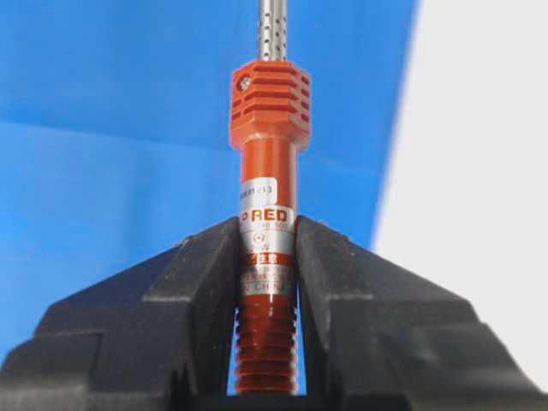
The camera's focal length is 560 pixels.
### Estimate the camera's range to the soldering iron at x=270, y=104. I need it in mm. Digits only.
153

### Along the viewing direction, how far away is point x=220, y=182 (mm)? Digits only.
264

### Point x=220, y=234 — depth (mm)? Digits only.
130

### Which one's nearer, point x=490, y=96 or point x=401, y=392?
point x=401, y=392

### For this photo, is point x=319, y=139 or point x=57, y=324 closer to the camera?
point x=57, y=324

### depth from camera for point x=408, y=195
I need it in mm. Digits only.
252

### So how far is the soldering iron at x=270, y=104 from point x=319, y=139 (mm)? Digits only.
110

